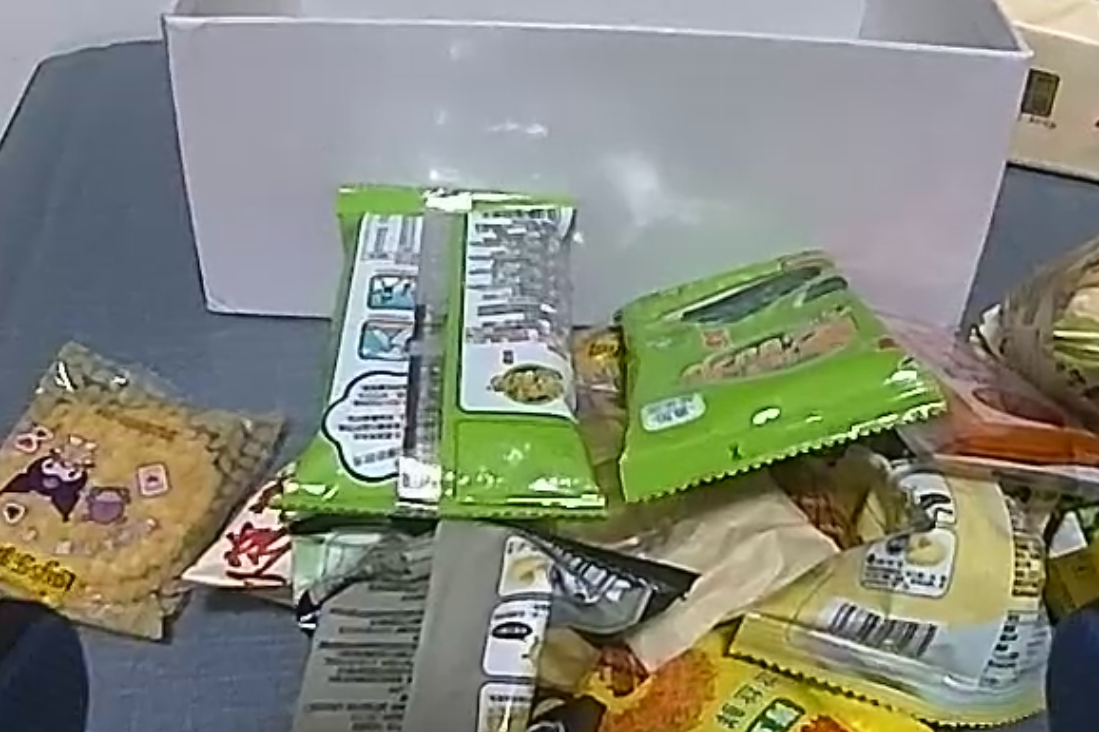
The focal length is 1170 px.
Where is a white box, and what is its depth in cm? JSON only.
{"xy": [740, 54], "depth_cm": 36.0}
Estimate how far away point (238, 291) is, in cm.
41.5
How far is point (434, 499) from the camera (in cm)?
27.3
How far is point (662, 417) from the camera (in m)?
0.29
